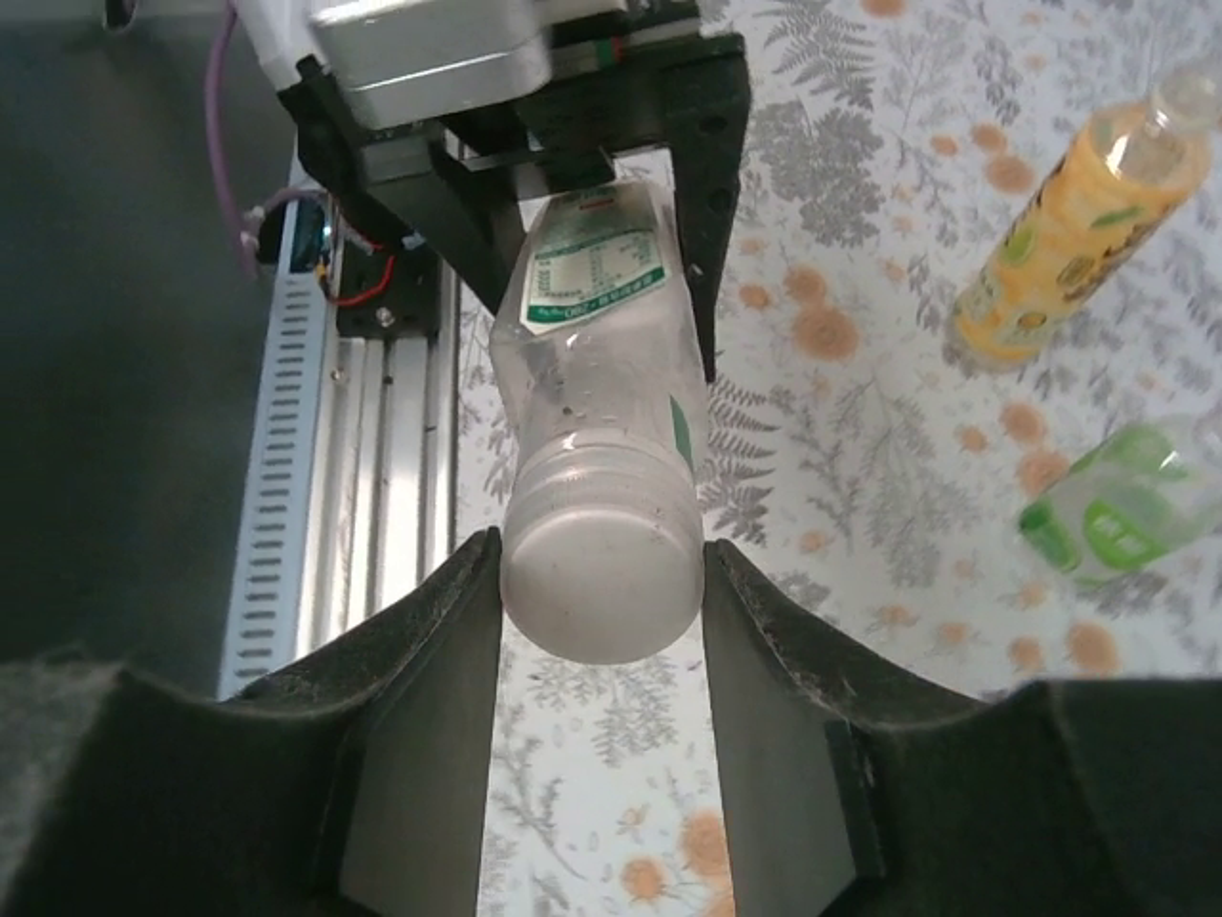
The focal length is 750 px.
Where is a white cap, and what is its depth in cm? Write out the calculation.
Location: (604, 535)
Edges: (602, 446), (602, 663)
Size in pixels = 663 − 446 = 217 px
True size ≈ 4.2 cm
Depth = focal length × true size ÷ size in pixels = 750 × 4.2 ÷ 217 = 14.5 cm
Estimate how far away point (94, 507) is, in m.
0.469
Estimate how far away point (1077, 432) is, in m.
0.492
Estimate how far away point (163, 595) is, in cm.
44.6
